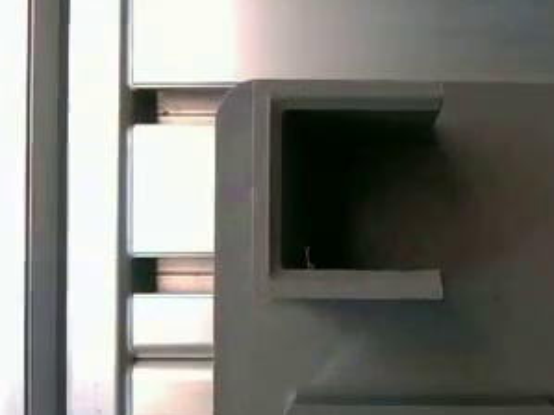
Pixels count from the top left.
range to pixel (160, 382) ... 17.5 cm.
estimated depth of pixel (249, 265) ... 16.8 cm.
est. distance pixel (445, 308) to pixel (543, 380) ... 2.8 cm.
